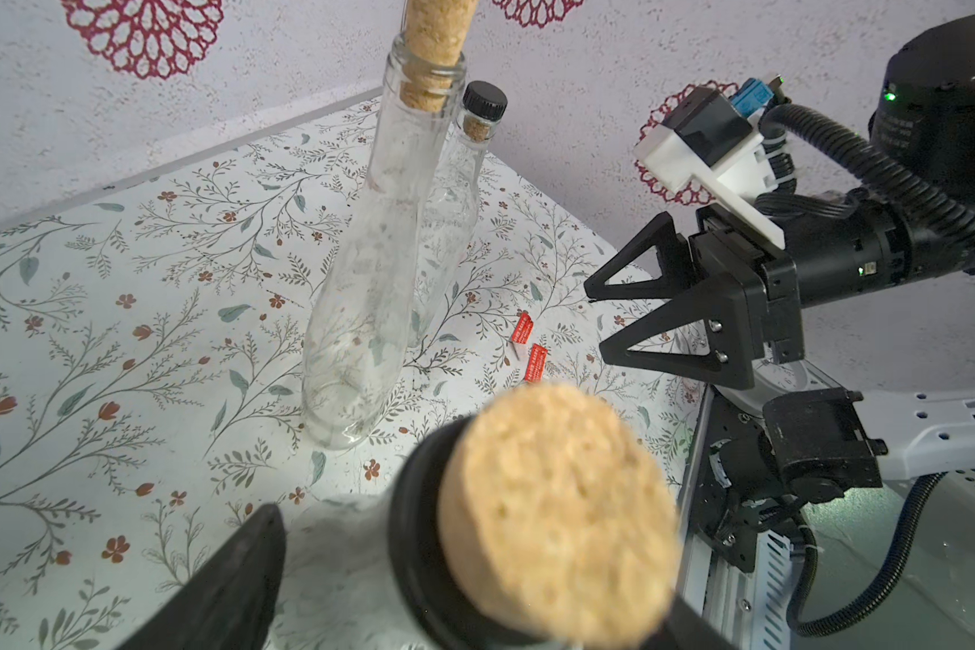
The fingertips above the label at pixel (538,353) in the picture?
no
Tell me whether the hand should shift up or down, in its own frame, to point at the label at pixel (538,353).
down
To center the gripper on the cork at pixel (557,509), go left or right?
right
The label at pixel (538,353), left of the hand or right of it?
right
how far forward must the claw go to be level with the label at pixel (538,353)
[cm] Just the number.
33.9
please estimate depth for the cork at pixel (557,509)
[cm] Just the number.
5.3
